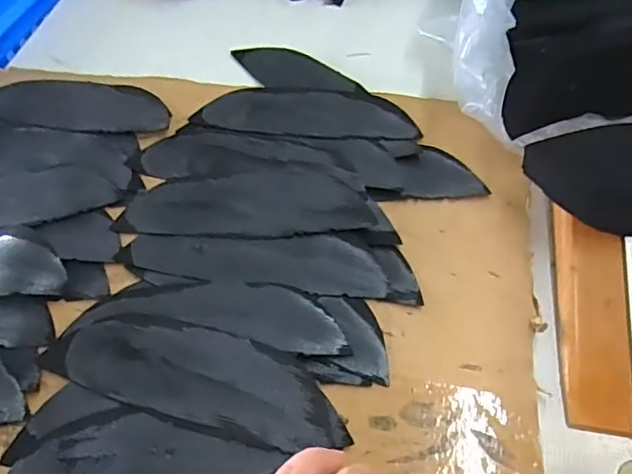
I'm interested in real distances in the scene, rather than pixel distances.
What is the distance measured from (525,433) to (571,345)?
0.056 meters

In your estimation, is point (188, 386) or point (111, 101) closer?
point (188, 386)

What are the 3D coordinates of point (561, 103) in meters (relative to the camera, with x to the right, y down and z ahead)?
(0.143, -0.078, 0.321)

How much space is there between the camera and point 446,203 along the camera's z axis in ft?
1.098

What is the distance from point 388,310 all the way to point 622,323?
12.0 cm

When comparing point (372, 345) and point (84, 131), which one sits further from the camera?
point (84, 131)

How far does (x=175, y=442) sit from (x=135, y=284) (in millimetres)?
93

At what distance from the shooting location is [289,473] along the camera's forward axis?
20.5cm

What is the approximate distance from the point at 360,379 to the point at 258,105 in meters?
0.211

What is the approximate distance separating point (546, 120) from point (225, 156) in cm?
19.9

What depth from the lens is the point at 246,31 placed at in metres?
0.460

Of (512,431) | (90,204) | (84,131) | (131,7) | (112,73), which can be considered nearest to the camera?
(512,431)

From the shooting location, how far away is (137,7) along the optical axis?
1.575 feet

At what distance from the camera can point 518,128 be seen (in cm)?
32.5

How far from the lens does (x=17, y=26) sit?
46.8 centimetres

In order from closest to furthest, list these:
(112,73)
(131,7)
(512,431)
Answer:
(512,431)
(112,73)
(131,7)

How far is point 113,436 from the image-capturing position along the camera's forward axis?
26.0 cm

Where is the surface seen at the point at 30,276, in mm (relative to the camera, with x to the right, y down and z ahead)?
(-156, 22, 301)

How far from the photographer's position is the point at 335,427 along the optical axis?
25.9 cm

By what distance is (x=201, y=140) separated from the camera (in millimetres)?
372

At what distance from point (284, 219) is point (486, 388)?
0.144 metres

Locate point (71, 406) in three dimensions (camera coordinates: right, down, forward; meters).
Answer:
(-0.119, 0.083, 0.268)

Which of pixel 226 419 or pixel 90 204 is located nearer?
pixel 226 419
